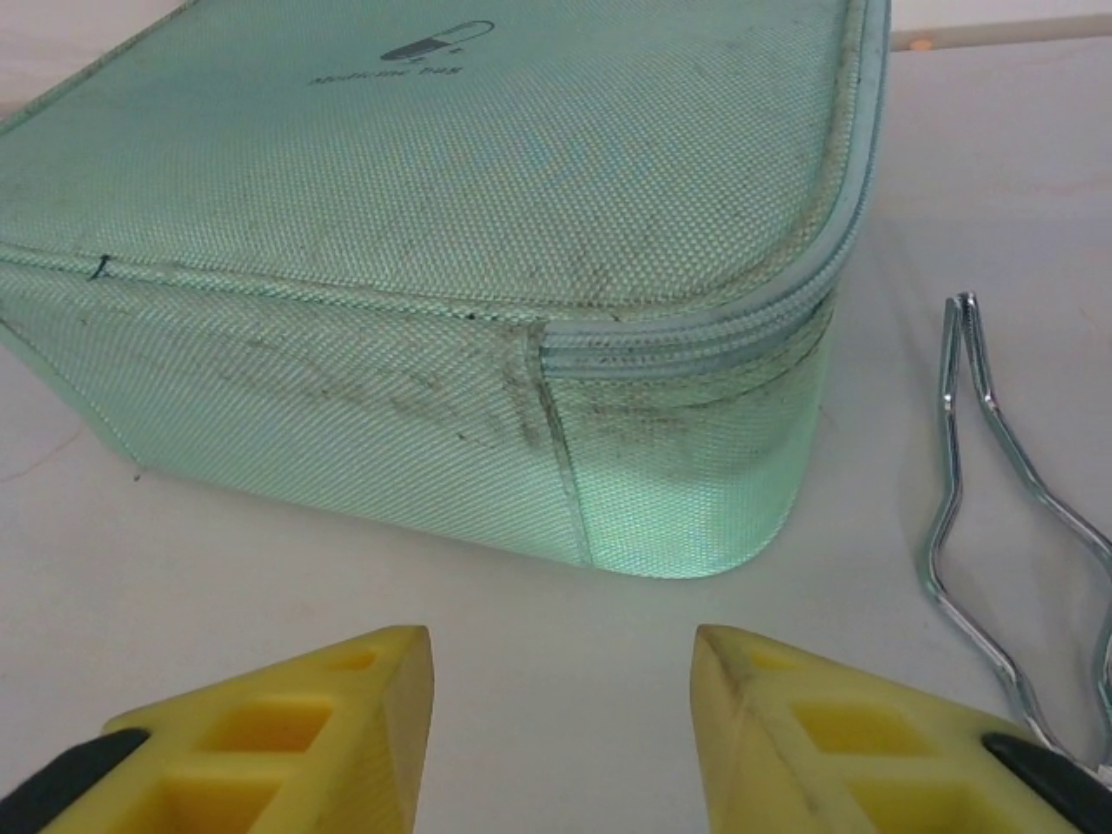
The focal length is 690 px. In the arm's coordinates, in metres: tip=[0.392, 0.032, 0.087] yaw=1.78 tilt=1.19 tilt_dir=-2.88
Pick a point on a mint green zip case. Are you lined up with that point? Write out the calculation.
Mint green zip case: pixel (471, 209)
Where the gripper would land if lowered vertically: (607, 790)
Gap right in the picture ~ -0.017 m
Gap up in the picture ~ 0.089 m
Picture right, in the arm's axes = (cos(yaw), sin(yaw)) = (cos(1.78), sin(1.78)) = (-0.208, 0.978)
Picture up, in the arm's axes = (-sin(yaw), cos(yaw)) = (-0.978, -0.208)
Move = gap right * picture right + gap up * picture up = -0.017 * (-0.208, 0.978) + 0.089 * (-0.978, -0.208) = (-0.084, -0.035) m
New position = tip + move = (0.392, 0.032) + (-0.084, -0.035) = (0.308, -0.003) m
Length of the move = sqrt((-0.084)**2 + (-0.035)**2) = 0.091 m
Lined up (within 0.02 m)? 0.091 >= 0.02, so no
